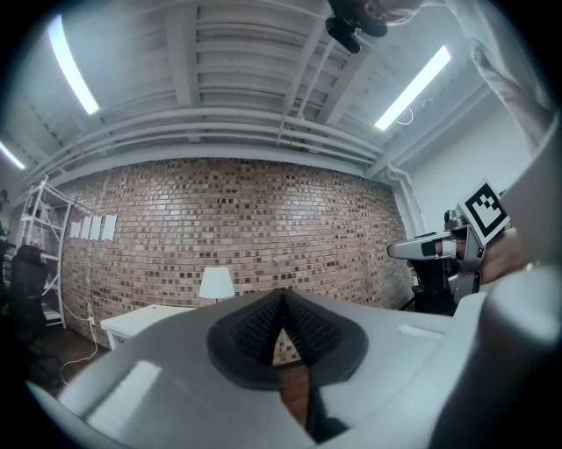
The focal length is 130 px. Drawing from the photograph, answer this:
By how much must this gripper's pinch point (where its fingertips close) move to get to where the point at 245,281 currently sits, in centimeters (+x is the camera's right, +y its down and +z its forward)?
(-32.3, 46.4, 102.3)

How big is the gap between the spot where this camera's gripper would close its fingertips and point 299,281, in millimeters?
1275

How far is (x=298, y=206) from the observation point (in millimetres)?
1515

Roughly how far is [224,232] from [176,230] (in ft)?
1.601

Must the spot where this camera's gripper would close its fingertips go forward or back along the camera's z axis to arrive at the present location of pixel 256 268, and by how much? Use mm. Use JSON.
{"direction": "forward", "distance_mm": 1084}

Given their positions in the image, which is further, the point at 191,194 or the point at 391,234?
the point at 391,234

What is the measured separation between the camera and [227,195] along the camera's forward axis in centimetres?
133.5

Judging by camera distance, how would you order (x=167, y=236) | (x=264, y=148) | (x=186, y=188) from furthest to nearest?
(x=264, y=148) > (x=186, y=188) > (x=167, y=236)

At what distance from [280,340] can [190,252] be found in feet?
3.908

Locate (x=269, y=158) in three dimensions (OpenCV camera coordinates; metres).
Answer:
(-0.142, -0.869, 1.620)

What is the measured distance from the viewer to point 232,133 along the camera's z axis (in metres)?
1.296

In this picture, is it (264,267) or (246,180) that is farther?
(246,180)

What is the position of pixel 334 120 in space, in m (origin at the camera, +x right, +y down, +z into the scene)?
(0.681, -1.315, 1.347)

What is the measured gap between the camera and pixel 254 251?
4.058ft

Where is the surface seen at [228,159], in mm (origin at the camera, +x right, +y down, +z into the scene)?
(-630, -807, 1473)

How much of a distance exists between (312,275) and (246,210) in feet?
3.181

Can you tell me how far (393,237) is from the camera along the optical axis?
6.142ft

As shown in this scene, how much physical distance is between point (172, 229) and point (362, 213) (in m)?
2.385

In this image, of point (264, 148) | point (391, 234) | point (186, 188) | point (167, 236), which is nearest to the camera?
point (167, 236)

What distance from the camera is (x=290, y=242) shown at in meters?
1.358

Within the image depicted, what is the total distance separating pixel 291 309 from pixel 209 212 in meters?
1.353

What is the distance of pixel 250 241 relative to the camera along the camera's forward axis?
1.254 meters

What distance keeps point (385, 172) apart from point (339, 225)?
1.508 meters

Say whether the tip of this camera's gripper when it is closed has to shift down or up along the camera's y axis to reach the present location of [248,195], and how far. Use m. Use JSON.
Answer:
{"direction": "up", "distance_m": 0.373}

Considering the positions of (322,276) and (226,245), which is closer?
(226,245)

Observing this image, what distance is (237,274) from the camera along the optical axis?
1134 mm

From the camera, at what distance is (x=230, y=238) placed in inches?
47.68
